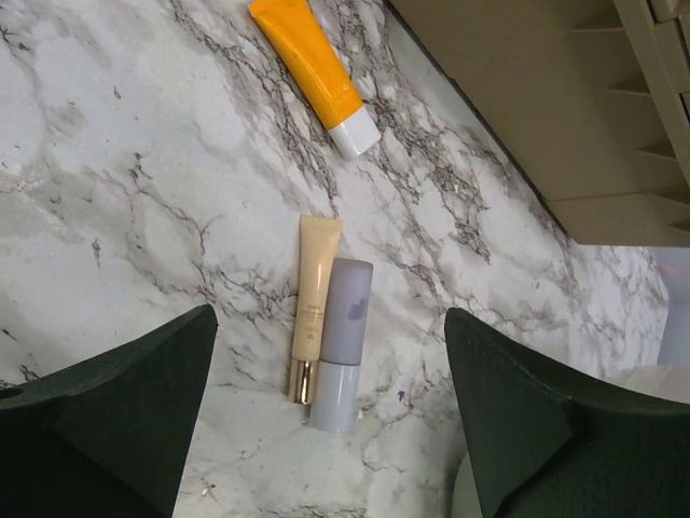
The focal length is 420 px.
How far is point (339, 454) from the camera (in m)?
0.319
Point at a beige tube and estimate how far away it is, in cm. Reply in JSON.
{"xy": [319, 232], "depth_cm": 29.1}
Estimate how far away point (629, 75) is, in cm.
29.5
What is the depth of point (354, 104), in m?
0.296
